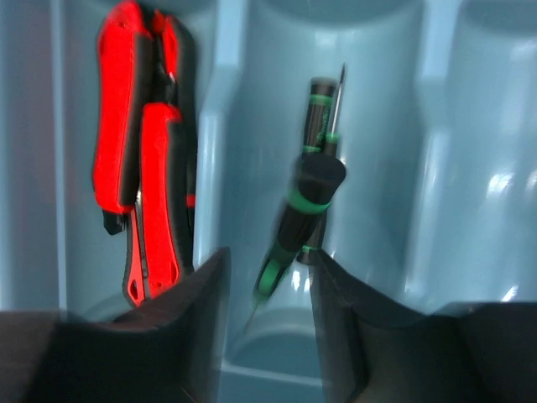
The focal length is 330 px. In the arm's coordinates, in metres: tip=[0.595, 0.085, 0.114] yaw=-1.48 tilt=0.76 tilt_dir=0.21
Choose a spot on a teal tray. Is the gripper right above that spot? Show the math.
Teal tray: pixel (471, 168)
Going straight down, the gripper lands at: (284, 223)
Offset right in the image ≈ 0.129 m
Offset up in the image ≈ 0.038 m
Image right, in the arm's axes = (cos(yaw), sin(yaw)) = (cos(-1.48), sin(-1.48)) = (0.091, -0.996)
Image up, in the arm's axes = (-sin(yaw), cos(yaw)) = (0.996, 0.091)
Move = offset right × image right + offset up × image up = 0.129 × (0.091, -0.996) + 0.038 × (0.996, 0.091) = (0.050, -0.125) m
Target = tip + move = (0.595, 0.085) + (0.050, -0.125) = (0.645, -0.040) m
Length of the move = √(0.050² + (-0.125)²) = 0.135 m
Lined up (within 0.02 m)? 0.135 ≥ 0.02, so no
